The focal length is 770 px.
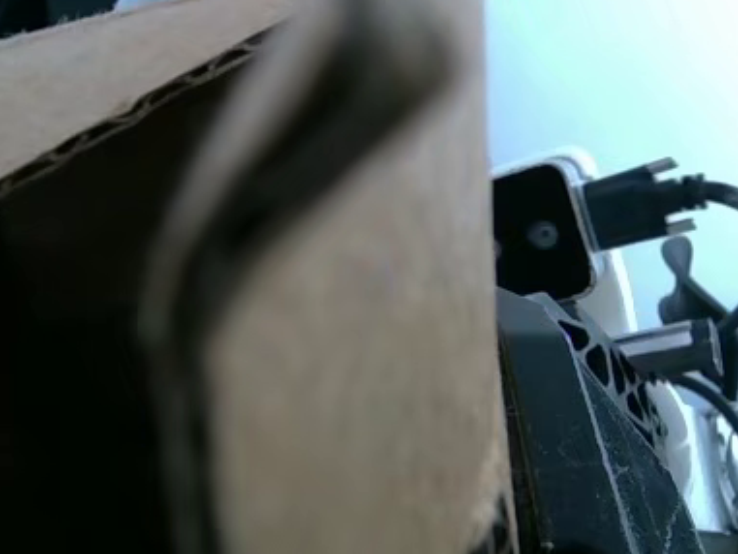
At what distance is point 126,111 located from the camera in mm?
63

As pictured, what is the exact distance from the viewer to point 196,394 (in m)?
0.061

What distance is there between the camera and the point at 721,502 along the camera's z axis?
0.845 ft

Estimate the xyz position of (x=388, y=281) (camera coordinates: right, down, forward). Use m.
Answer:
(0.001, 0.000, 0.060)

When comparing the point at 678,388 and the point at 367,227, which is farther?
the point at 678,388

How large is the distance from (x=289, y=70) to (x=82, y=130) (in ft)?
0.057

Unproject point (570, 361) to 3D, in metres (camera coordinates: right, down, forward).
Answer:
(0.019, 0.008, 0.072)

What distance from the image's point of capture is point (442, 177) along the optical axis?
69 mm

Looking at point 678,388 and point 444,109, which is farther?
point 678,388

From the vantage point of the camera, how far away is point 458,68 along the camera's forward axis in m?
0.072

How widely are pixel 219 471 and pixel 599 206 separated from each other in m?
0.177

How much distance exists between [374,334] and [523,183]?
17.1cm

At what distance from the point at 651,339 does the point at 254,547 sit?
15.9 cm

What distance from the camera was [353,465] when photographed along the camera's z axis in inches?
2.14

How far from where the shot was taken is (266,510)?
0.171ft

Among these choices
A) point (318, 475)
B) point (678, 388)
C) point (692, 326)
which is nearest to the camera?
point (318, 475)

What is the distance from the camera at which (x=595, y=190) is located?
21.6cm

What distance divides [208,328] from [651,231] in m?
0.185

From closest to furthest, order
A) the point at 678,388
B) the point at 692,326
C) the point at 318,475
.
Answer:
1. the point at 318,475
2. the point at 692,326
3. the point at 678,388

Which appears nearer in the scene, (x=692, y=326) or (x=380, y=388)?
(x=380, y=388)

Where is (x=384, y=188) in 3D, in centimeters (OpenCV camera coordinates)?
(0.1, -0.7, 6.1)

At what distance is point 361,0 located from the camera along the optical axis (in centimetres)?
6.7

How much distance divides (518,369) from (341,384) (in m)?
0.023
